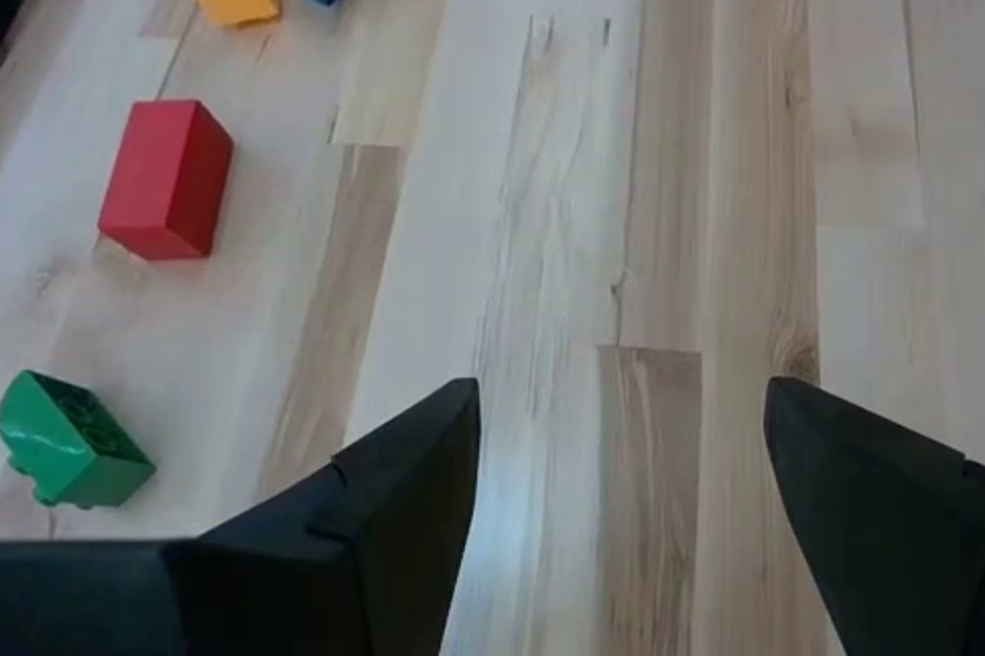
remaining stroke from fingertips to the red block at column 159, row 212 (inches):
6.0
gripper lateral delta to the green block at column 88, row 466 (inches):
6.7 to the left
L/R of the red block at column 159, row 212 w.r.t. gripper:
left
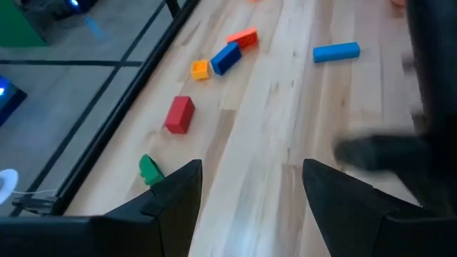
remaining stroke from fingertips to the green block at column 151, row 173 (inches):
7.7
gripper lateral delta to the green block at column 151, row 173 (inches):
4.9 to the left
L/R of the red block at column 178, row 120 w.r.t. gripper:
left
